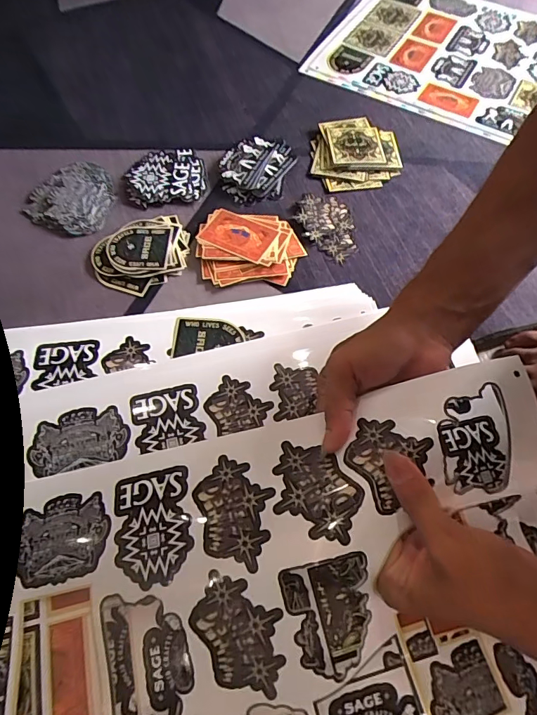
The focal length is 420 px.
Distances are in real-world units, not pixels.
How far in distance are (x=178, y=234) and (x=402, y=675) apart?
0.45 m

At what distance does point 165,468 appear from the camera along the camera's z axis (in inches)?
12.49

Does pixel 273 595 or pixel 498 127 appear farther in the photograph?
pixel 498 127

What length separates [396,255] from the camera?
18.53 inches

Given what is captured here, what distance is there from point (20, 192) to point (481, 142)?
581 mm

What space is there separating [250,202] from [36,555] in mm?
410

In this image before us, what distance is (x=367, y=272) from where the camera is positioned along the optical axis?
46.3 centimetres

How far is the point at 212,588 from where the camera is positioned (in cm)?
27.0

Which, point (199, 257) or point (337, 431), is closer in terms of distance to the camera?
point (337, 431)

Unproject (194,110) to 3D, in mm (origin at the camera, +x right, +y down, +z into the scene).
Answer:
(-99, -329, 562)

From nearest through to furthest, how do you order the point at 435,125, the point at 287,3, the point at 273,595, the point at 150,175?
1. the point at 273,595
2. the point at 150,175
3. the point at 435,125
4. the point at 287,3

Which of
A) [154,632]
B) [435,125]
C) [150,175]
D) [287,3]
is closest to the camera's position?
[154,632]

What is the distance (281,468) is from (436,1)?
81.9 centimetres

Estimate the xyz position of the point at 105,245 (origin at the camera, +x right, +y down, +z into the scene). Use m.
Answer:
(-0.179, -0.123, 0.463)

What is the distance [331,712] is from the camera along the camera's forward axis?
0.28 m

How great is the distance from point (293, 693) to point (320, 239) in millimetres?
405

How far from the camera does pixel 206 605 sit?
0.27 m

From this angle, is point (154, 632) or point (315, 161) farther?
point (315, 161)

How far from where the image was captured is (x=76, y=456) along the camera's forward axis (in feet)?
1.12

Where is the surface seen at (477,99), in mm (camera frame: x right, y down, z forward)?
(292, -361, 591)

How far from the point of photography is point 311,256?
0.47m

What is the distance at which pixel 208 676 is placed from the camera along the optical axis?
262 millimetres

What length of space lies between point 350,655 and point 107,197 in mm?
507
